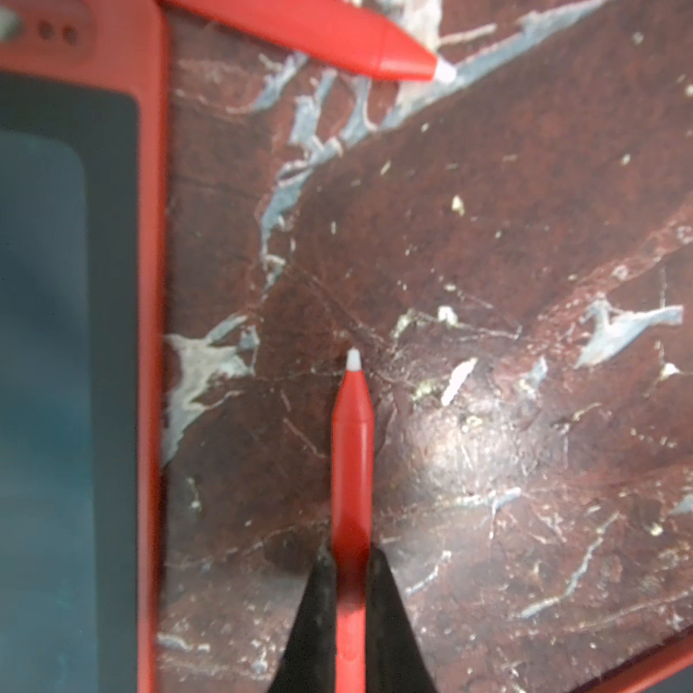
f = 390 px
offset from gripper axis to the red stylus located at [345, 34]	0.001 m left, 0.103 m up.
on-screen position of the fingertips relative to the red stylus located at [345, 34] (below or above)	Below.
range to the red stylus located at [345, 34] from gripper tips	0.105 m.
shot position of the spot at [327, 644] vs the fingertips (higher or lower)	Lower.
